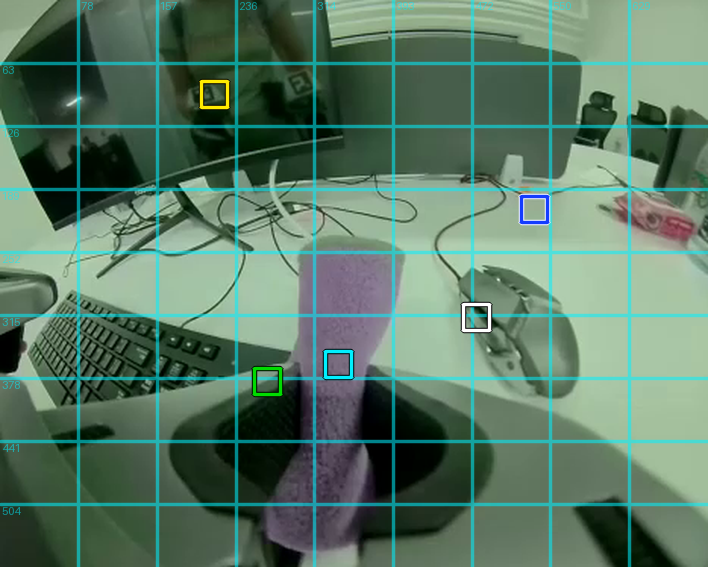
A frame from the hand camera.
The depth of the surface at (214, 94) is 19.1 cm.
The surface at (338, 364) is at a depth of 9.7 cm.
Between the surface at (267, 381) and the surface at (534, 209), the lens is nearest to the surface at (267, 381).
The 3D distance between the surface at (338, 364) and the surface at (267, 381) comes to 3.0 cm.
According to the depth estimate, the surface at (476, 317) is 16.5 cm from the camera.
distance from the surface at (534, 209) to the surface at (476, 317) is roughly 27.2 cm
